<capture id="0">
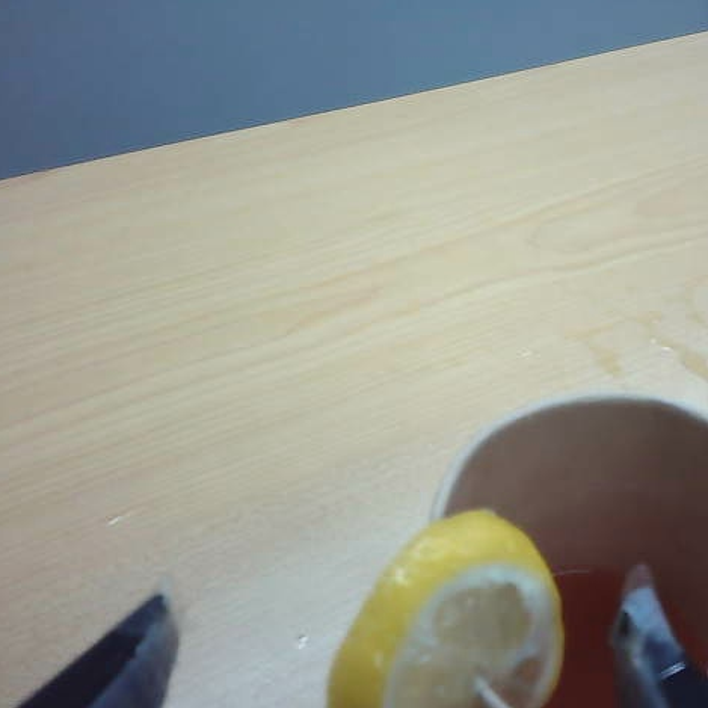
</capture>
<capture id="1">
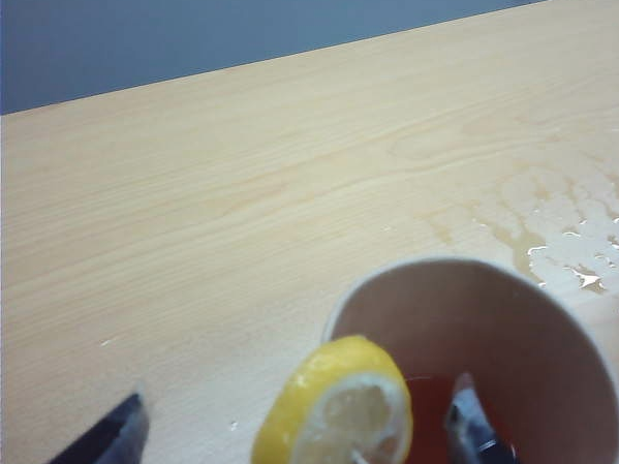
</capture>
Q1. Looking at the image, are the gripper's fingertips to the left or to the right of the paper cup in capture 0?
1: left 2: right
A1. 1

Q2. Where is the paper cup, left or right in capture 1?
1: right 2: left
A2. 1

